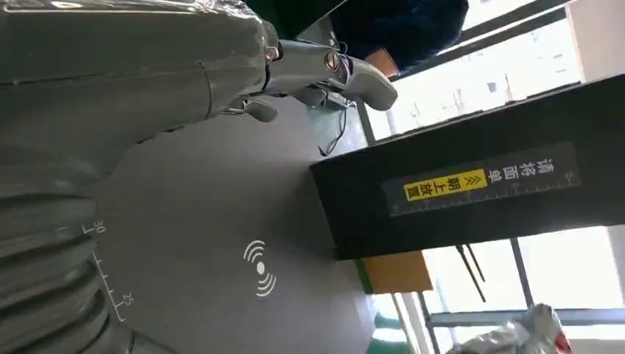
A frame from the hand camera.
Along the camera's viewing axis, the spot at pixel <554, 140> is 28.7 centimeters out.
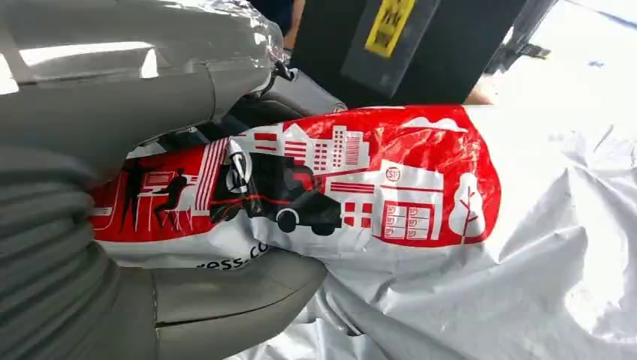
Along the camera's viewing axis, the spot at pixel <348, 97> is 23.4 centimeters out.
